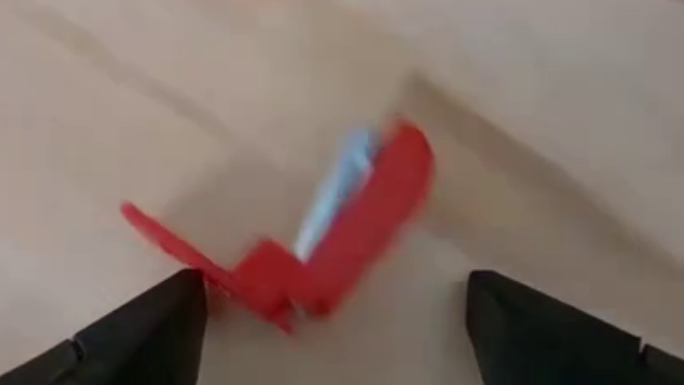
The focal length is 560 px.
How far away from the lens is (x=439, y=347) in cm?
8.9

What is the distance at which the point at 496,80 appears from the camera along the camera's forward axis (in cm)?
10.5

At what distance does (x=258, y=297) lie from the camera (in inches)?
3.42

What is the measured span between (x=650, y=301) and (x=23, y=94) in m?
0.114

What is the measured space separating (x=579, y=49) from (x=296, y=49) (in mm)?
52

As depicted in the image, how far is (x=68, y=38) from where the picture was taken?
102 mm

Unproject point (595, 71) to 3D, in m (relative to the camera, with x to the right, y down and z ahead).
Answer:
(0.046, -0.022, 0.107)

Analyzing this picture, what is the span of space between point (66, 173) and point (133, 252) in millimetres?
19

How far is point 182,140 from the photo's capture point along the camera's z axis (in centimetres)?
9.7

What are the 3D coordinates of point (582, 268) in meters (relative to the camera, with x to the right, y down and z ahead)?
(0.039, 0.013, 0.095)

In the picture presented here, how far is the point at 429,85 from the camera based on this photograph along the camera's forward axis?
0.341ft

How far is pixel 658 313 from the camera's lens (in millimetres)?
94

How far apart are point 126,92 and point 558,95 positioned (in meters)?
0.078

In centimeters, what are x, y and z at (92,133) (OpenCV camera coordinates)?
(-4.5, -1.1, 9.6)

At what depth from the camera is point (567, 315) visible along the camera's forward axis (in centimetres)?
8.7

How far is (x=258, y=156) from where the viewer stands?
0.097 metres

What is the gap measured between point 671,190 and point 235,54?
8.0 centimetres

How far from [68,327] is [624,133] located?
3.97 inches
